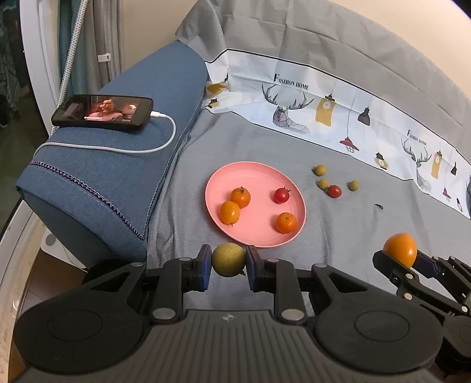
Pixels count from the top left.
With the blue cushion located at (72, 181) as the fixed target, is the yellow fruit located at (228, 258) moved down or up in the image? Up
Given that the yellow fruit located at (228, 258) won't move, must the phone go left or right to reach it? Right
I need the pink plate located at (254, 229) at the blue cushion located at (72, 181). Do I move it left or right in the picture? Left
Which way across the photo must the red tomato located at (282, 194) be dragged so that it reaches the blue cushion located at (72, 181)? Answer right or left. Left
quick depth q: does the pink plate located at (254, 229) need to go farther from the cam or closer to the cam to get to the yellow fruit located at (228, 258)? Closer
Tell me: is the red tomato located at (282, 194) closer to or farther from the camera than the phone? Farther
Looking at the blue cushion located at (72, 181), would the yellow fruit located at (228, 258) have to come closer to the camera or go farther from it to end up there? Farther
Which way does the red tomato located at (282, 194) have to go in the picture to reach the yellow fruit located at (228, 258)? Up or down? Down
